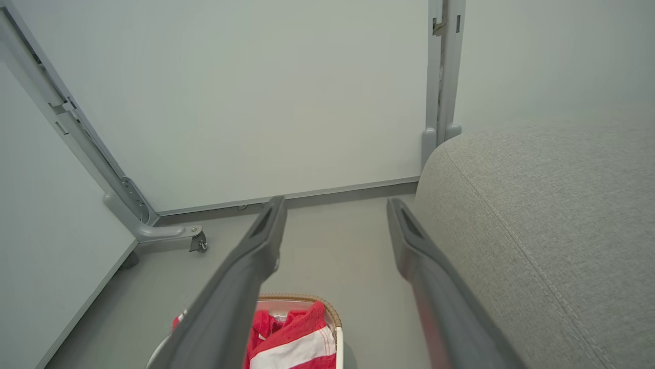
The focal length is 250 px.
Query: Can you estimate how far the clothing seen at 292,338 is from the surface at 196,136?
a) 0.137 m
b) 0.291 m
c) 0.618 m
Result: c
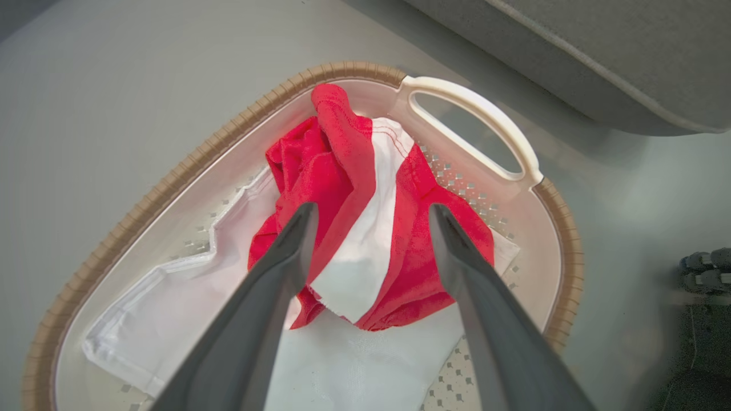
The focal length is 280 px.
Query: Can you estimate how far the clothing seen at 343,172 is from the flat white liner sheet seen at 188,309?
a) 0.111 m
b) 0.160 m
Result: b
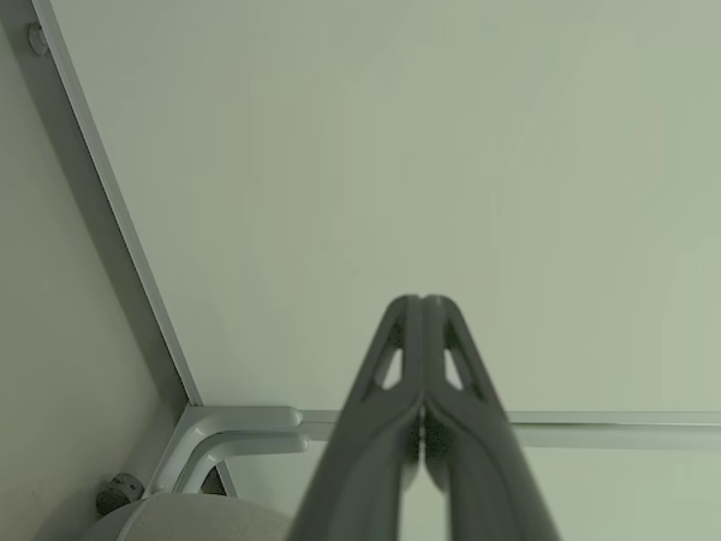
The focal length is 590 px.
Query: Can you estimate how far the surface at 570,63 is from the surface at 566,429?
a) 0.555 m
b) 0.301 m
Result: a
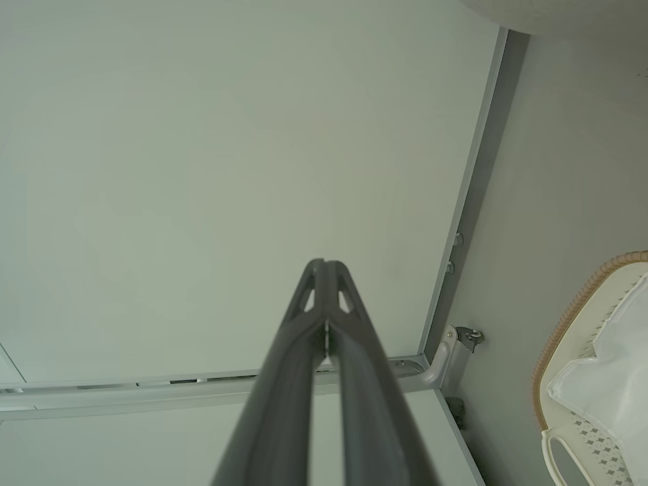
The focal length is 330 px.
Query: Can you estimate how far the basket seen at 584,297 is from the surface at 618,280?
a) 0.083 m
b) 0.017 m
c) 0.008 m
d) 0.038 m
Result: d
